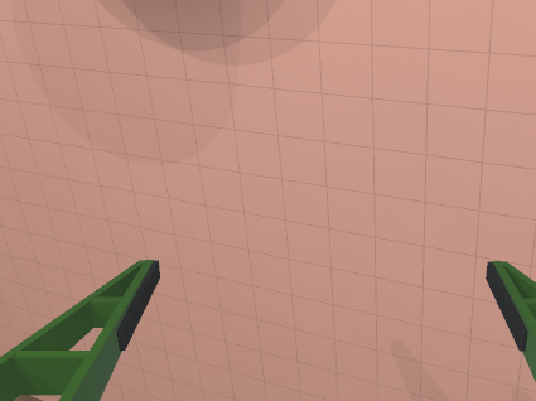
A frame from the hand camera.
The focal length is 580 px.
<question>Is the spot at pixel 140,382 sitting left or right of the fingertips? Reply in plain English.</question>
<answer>Relative to the end effector, the spot at pixel 140,382 falls on the left.</answer>
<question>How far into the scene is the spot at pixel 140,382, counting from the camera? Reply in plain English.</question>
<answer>Seen from the camera, the spot at pixel 140,382 lies at a depth of 38.0 cm.</answer>
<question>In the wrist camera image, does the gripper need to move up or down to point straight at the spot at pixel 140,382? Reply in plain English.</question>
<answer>Per the wrist feed, pointing the jaws at the spot at pixel 140,382 needs a move down.</answer>
